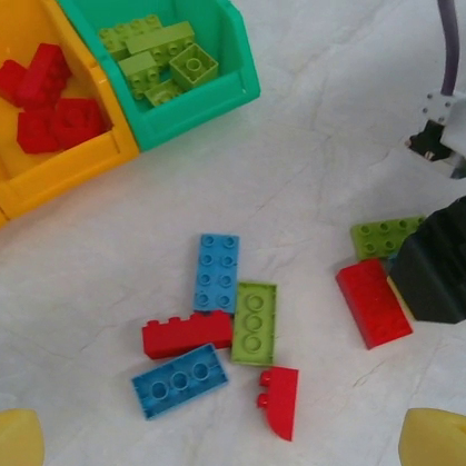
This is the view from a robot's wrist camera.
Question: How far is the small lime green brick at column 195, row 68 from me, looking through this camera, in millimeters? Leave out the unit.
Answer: 398

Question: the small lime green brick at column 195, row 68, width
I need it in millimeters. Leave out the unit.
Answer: 37

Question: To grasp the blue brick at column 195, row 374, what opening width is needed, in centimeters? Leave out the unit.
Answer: 3.0

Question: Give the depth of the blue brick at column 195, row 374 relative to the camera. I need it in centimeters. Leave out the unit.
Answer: 31.3

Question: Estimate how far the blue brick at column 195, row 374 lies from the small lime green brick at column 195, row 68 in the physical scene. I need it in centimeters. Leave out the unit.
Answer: 27.2

